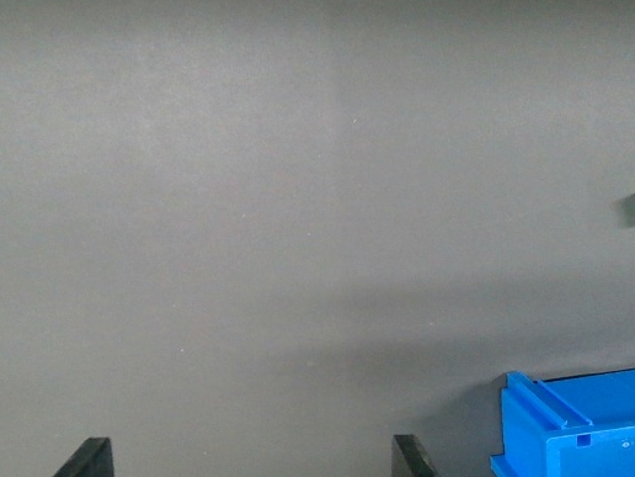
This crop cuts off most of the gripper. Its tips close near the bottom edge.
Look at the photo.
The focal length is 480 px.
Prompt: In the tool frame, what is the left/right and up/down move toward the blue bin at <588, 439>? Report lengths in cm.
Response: right by 30.3, down by 10.9

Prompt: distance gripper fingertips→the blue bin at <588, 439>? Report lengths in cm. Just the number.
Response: 42.8

